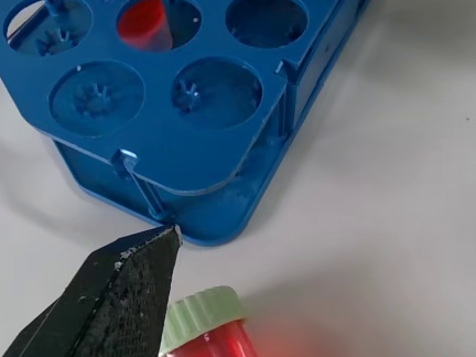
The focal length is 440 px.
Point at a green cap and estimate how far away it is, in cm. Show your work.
Location: (204, 316)
Endpoints: (186, 298), (202, 333)
Span in the image = sqrt((202 - 186)^2 + (333 - 298)^2) = 38 px
Physical span ≈ 1.2 cm
Distance = focal length * physical span / span in the image = 440 * 1.2 / 38 = 13.9 cm
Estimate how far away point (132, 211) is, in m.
0.154
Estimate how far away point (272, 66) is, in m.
0.138
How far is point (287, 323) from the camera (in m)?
0.153
